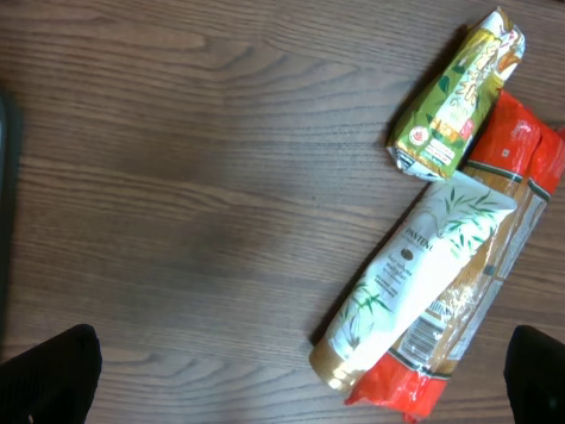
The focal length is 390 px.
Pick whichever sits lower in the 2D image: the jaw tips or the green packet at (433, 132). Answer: The jaw tips
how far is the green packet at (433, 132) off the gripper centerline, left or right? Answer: Right: 4.2 inches
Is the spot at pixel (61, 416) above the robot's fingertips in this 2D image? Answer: No
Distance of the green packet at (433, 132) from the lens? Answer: 11.9 inches
